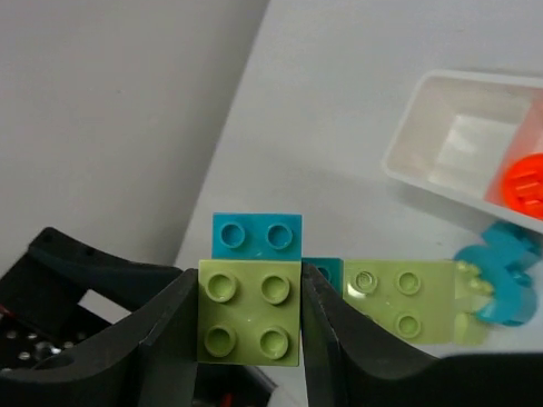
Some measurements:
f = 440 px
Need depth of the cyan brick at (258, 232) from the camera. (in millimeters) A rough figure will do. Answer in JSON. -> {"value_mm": 158}
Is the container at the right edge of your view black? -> No, the container at the right edge is white.
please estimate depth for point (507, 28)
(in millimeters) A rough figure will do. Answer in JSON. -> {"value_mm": 399}
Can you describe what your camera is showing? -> My black gripper is holding yellow-green and blue toy bricks above a pale surface, with more bricks in similar colours and a white container holding something red-orange to the right.
